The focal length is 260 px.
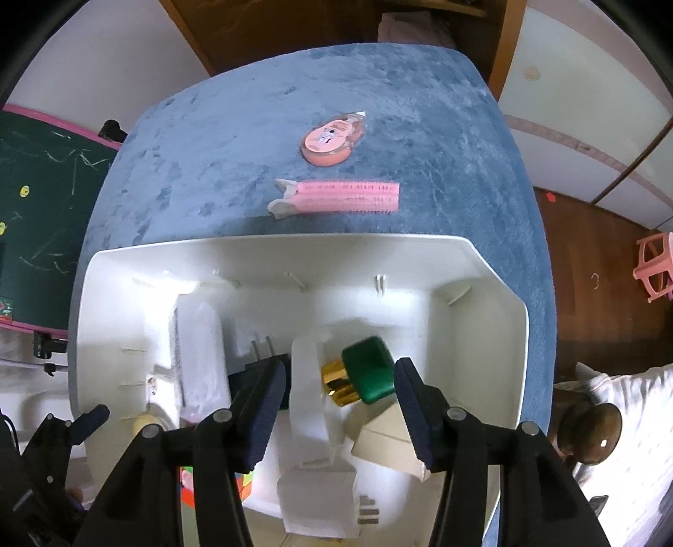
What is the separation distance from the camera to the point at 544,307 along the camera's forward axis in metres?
0.16

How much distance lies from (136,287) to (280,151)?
20.1 cm

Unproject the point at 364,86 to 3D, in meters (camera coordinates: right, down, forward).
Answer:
(0.028, -0.250, 0.233)

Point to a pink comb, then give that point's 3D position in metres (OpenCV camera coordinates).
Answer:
(341, 200), at (0.001, -0.072, 0.185)

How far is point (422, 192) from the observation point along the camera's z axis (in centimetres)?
19.6

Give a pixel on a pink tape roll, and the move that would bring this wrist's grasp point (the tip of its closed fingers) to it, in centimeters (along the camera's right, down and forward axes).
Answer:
(332, 141), offset (-0.8, -17.5, 7.2)

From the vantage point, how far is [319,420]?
12.7 centimetres

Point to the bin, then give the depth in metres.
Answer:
[501, 312], 0.108 metres

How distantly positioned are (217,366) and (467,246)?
16.0 centimetres

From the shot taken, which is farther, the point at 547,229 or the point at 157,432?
the point at 547,229

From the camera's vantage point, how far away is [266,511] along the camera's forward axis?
16.6 cm

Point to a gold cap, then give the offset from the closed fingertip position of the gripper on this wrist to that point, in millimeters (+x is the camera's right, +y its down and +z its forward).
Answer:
[362,377], offset (11, 8, 13)

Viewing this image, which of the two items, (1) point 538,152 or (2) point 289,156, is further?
(1) point 538,152

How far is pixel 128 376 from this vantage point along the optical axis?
7.45 inches

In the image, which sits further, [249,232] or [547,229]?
[547,229]

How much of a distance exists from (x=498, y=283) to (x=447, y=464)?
87 mm

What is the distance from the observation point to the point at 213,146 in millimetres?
250

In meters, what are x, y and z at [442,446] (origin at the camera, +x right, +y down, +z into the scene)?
(0.031, 0.045, 0.066)

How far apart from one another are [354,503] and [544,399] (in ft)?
0.54

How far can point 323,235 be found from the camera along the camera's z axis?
10.7 centimetres

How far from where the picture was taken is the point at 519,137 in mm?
591
